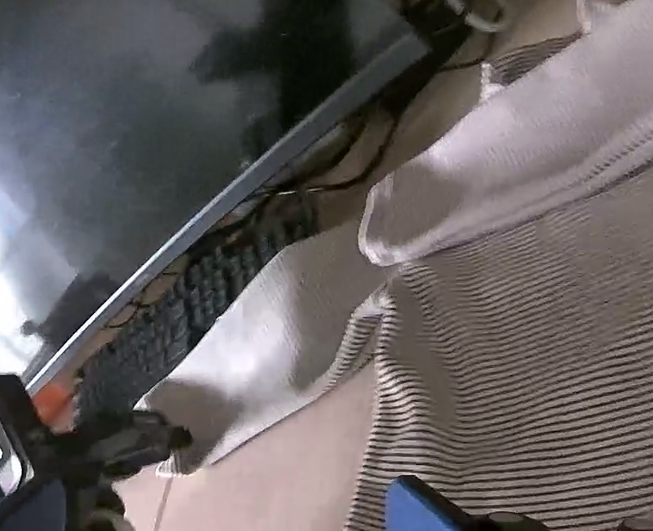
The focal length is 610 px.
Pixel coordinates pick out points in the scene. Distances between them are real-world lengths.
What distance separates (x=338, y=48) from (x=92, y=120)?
199mm

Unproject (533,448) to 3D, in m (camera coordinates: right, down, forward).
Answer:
(0.093, 0.077, 0.260)

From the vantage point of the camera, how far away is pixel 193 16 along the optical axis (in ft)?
1.208

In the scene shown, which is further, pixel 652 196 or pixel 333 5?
pixel 333 5

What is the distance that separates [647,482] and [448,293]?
167 mm

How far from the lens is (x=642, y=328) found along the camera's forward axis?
0.249 metres

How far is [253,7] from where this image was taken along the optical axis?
35.8 centimetres

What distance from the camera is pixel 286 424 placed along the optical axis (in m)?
0.438

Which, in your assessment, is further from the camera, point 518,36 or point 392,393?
point 518,36

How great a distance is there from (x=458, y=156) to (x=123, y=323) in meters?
0.446

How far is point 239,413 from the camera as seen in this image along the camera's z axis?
46.7cm

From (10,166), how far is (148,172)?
135 millimetres

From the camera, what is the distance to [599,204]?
1.000ft

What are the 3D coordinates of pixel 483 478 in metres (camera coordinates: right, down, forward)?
(0.074, 0.094, 0.269)

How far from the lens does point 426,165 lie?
1.403ft

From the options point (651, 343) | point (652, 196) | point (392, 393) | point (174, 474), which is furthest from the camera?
point (174, 474)

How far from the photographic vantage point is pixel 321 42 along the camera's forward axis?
0.365m

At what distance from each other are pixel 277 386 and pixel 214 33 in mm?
242

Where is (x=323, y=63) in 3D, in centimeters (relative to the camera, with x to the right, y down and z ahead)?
(0.1, -12.4, 37.6)

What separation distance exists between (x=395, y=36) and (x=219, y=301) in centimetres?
27.3

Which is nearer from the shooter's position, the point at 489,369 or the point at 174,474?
the point at 489,369

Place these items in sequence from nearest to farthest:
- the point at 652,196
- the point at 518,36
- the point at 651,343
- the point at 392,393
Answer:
the point at 651,343
the point at 652,196
the point at 392,393
the point at 518,36

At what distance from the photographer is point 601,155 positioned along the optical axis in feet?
1.045
